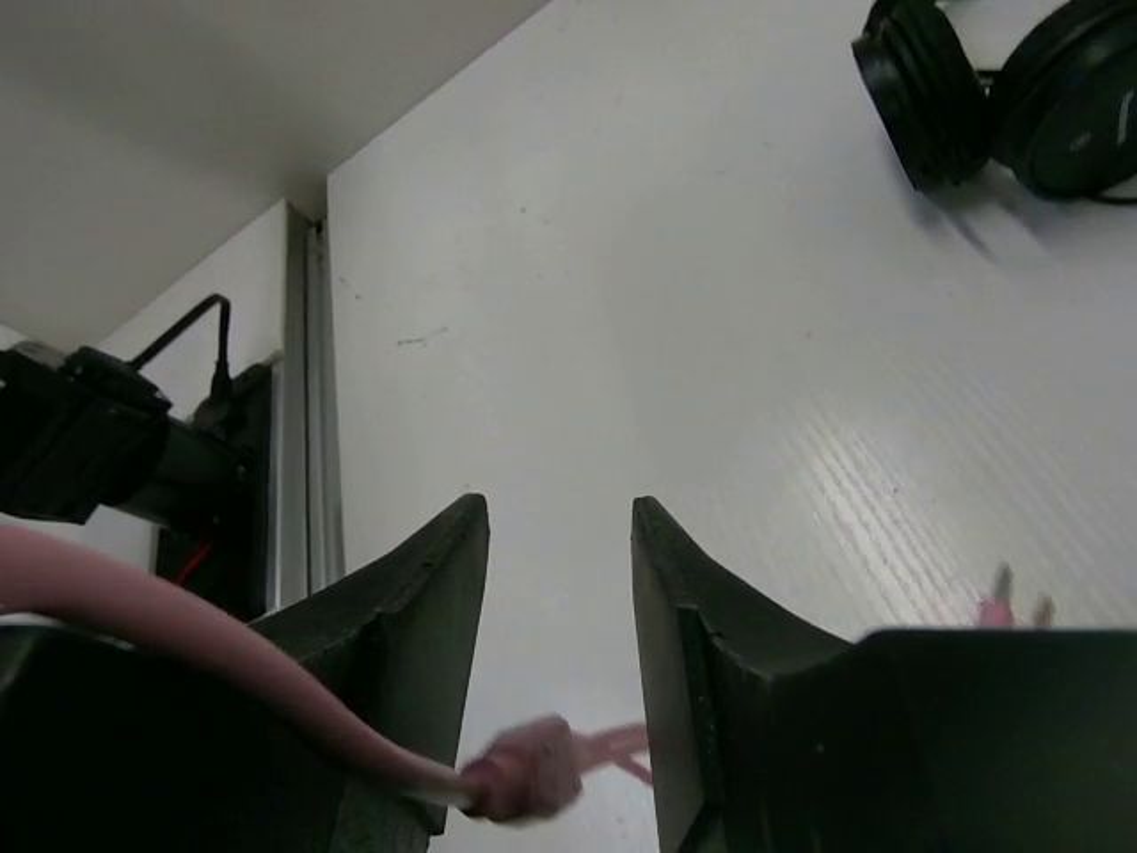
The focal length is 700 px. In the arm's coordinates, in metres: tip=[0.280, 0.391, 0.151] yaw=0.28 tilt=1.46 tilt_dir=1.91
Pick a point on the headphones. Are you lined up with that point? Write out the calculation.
Headphones: at (1052, 116)
Where the gripper would land, going straight down: (752, 656)
Offset right in the image ≈ 0.138 m
Offset up in the image ≈ 0.144 m
Image right, in the arm's axes = (cos(yaw), sin(yaw)) = (cos(0.28), sin(0.28)) = (0.961, 0.276)
Image up, in the arm's axes = (-sin(yaw), cos(yaw)) = (-0.276, 0.961)
Move = offset right × image right + offset up × image up = 0.138 × (0.961, 0.276) + 0.144 × (-0.276, 0.961) = (0.093, 0.176) m
Target = tip + move = (0.280, 0.391) + (0.093, 0.176) = (0.373, 0.567) m
Distance to move = √(0.093² + 0.176²) = 0.199 m
Lined up (within 0.02 m)? 0.199 ≥ 0.02, so no
